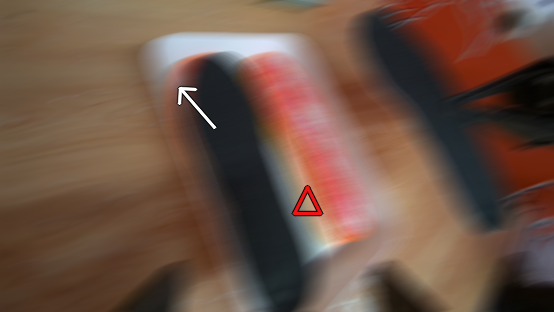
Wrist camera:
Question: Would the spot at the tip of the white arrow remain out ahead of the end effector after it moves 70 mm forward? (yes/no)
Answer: Yes

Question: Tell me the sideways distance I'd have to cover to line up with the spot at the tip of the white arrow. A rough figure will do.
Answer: Left: 89 mm

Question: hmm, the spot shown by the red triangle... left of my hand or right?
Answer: Right

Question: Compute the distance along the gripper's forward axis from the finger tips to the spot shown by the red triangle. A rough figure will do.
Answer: 126 mm

